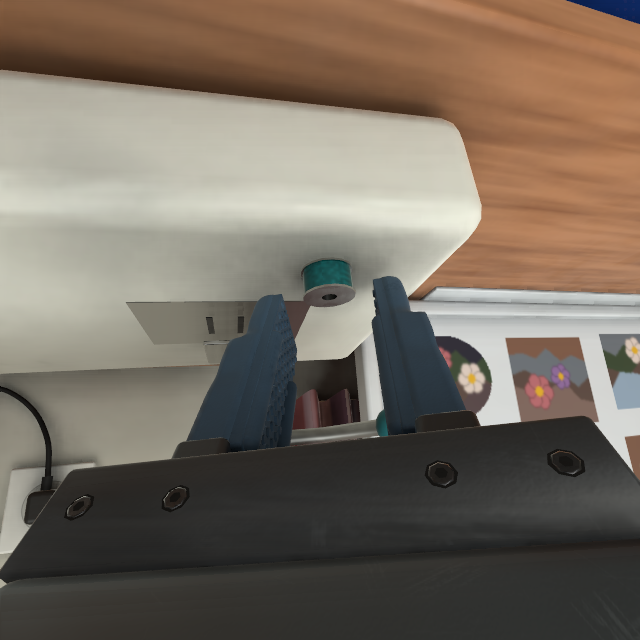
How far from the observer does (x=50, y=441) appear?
0.43 m

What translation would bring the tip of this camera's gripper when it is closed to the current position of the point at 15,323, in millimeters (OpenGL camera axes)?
(-141, -3, -16)

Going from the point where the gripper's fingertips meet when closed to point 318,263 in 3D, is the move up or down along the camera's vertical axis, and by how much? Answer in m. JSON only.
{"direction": "up", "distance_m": 0.020}

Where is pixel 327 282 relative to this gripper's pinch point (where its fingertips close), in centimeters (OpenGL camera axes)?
(-0.2, 1.2, 1.6)

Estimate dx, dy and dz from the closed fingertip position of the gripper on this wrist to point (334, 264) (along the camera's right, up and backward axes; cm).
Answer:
(0.0, 1.9, 1.3)

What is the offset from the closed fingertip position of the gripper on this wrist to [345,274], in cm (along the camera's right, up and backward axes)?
(0.4, 1.6, 1.2)

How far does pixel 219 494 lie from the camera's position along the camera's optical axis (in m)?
0.06

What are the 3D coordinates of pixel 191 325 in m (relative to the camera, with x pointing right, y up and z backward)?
(-0.065, -0.003, -0.191)

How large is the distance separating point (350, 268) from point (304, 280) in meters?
0.02

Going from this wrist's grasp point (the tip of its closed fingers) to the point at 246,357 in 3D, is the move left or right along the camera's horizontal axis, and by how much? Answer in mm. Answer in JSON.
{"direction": "left", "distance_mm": 27}

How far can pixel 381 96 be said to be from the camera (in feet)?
0.48

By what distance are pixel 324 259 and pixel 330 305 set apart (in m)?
0.02

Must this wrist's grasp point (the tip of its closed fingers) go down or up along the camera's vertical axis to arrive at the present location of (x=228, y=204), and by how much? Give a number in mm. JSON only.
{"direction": "up", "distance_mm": 33}

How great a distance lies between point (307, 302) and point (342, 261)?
21 mm

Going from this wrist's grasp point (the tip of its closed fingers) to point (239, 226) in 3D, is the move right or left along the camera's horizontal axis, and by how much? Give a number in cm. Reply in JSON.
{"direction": "left", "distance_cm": 3.0}

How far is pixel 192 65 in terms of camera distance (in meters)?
0.13

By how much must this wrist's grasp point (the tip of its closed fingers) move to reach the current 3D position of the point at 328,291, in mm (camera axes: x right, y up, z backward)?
(-2, 9, 13)

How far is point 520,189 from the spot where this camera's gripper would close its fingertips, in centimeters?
14.0

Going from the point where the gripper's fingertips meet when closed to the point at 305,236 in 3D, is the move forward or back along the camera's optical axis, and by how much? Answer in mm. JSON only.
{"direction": "back", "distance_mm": 28}

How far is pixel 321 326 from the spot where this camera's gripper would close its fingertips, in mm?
60
